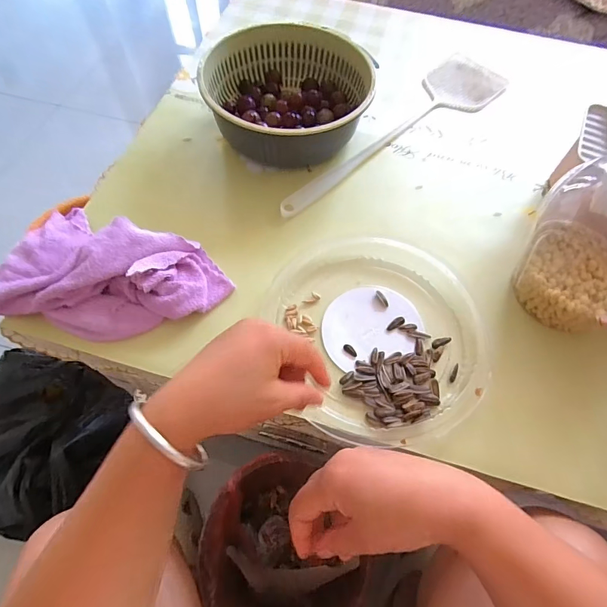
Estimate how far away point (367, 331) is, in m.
0.405
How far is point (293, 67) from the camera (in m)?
0.501
